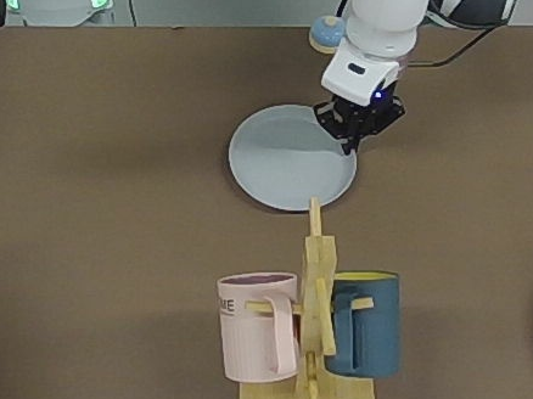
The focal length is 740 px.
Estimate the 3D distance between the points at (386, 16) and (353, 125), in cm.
21.8
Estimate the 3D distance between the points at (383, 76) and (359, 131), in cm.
16.6
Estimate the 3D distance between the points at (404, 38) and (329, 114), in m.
0.18
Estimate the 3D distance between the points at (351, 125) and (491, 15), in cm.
24.2
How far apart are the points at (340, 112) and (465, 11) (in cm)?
21.6
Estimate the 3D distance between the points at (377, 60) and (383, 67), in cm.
1.2
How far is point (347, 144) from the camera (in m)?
1.08
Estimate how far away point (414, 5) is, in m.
0.84
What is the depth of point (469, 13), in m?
0.89
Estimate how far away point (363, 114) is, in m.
1.03
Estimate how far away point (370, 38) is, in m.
0.88
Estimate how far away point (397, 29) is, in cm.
86.5
